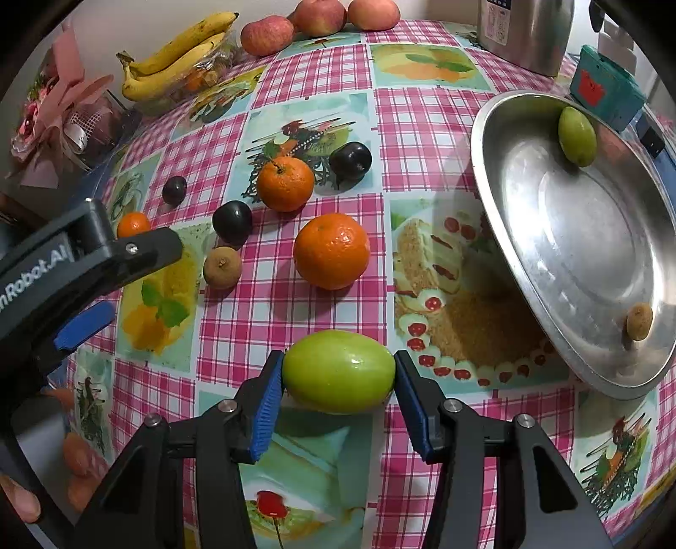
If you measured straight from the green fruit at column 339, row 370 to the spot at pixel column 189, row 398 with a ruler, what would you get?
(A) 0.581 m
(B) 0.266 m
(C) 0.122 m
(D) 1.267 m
(C) 0.122 m
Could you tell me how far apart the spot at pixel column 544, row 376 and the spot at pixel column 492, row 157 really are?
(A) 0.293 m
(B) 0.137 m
(B) 0.137 m
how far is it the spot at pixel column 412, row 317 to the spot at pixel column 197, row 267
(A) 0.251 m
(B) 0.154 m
(B) 0.154 m
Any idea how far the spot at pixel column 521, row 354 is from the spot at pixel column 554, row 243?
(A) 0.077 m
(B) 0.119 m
(A) 0.077 m
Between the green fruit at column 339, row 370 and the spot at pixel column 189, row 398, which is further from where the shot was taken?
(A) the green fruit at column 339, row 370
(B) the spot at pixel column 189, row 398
(B) the spot at pixel column 189, row 398
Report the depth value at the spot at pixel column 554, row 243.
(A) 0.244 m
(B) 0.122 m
(B) 0.122 m
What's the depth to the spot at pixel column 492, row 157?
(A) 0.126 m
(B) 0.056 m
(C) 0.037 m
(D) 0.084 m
(A) 0.126 m
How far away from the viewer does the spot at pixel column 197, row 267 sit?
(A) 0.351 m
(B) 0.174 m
(B) 0.174 m
